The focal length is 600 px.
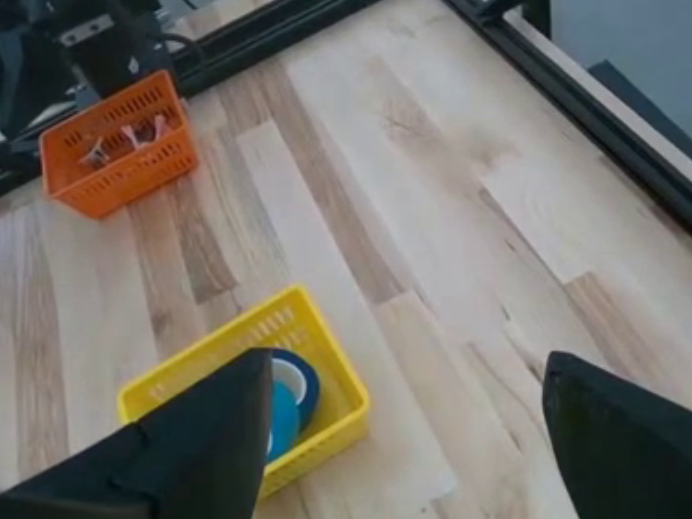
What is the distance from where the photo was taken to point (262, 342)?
0.441 metres

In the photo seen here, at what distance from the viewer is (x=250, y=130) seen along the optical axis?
63.3 centimetres

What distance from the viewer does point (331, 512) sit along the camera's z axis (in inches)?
15.17

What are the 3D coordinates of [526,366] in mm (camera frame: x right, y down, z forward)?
(123, 73, 402)

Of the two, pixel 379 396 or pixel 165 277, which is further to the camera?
pixel 165 277

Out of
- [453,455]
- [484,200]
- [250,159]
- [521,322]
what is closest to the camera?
[453,455]

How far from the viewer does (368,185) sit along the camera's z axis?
539 mm

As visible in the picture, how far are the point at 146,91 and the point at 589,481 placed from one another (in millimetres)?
642

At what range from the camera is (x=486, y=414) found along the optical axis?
39.2 cm

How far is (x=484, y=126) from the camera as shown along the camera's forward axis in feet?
1.768

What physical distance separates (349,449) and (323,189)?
0.244 meters

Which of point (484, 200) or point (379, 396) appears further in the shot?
point (484, 200)

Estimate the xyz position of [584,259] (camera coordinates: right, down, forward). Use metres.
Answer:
(0.174, 0.000, 0.436)

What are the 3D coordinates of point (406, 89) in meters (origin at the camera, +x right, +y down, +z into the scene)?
(0.061, -0.168, 0.597)

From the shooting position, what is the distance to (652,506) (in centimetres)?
7.3

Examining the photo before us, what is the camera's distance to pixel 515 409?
388 millimetres

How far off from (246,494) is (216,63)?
2.204ft

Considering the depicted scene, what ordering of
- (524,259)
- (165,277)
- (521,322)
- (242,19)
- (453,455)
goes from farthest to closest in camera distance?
(242,19), (165,277), (524,259), (521,322), (453,455)

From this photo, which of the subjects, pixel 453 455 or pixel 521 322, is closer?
pixel 453 455

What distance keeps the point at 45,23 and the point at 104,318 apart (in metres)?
0.247

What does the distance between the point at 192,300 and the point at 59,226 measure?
215 mm

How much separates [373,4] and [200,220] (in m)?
0.332

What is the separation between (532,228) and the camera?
1.519ft
